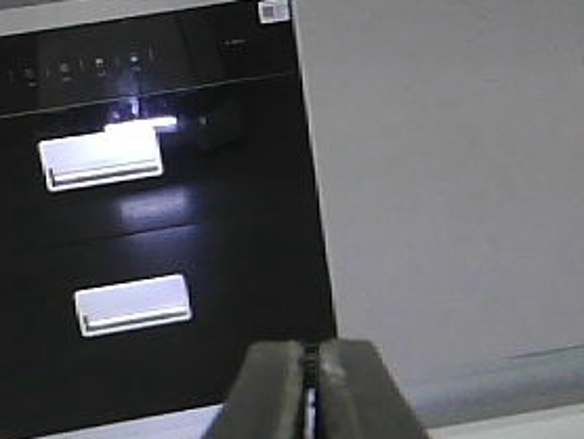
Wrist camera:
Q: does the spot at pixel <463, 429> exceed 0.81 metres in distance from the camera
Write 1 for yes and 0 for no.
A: 1
